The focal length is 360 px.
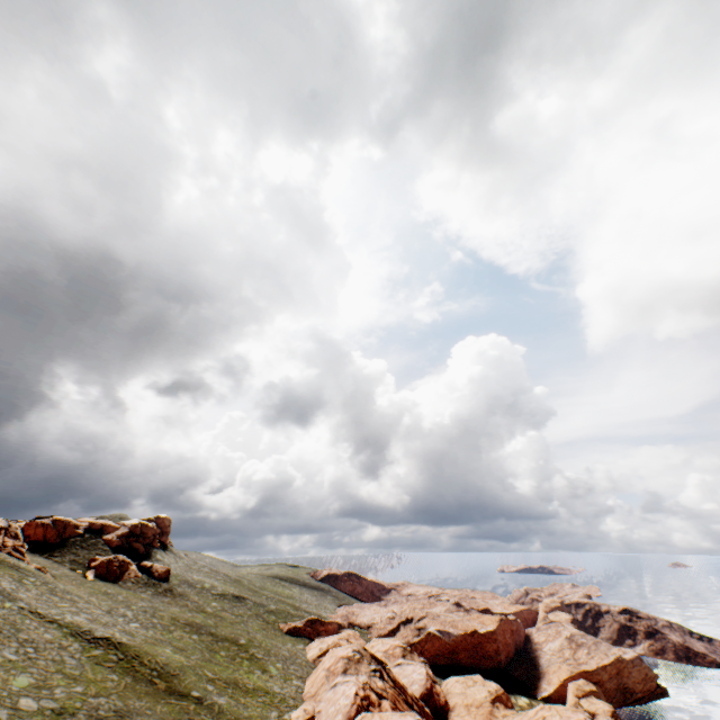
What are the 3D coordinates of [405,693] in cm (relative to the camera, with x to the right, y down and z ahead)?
(554, 4057, 4378)

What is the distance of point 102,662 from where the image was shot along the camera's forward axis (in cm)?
3309

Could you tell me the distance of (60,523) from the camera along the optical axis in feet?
213

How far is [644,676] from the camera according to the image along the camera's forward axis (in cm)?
6738

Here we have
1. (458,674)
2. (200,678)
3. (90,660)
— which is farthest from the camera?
(458,674)

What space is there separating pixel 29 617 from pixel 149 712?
1574 centimetres

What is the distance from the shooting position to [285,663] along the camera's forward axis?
50.6 meters

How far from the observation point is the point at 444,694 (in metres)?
52.0

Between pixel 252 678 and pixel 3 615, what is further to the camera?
pixel 252 678

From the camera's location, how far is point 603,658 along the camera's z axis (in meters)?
70.3

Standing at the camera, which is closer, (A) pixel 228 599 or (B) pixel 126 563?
(B) pixel 126 563

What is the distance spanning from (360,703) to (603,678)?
58.5 meters

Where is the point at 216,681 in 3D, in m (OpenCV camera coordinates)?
(-15.35, 34.38, 38.53)

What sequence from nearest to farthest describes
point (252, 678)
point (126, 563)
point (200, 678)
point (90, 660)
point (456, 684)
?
point (90, 660), point (200, 678), point (252, 678), point (456, 684), point (126, 563)

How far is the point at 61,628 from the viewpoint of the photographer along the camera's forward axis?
1369 inches

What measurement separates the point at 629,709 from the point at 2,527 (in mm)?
109146

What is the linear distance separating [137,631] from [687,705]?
9507 cm

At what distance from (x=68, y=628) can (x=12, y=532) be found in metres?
31.5

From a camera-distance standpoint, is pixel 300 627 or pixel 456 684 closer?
pixel 456 684

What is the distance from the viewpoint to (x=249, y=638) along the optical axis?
54688mm

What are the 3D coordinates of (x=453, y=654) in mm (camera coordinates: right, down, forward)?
(18657, 58429, 71500)

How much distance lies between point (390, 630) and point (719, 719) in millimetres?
56995

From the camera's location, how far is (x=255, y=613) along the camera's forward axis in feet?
221
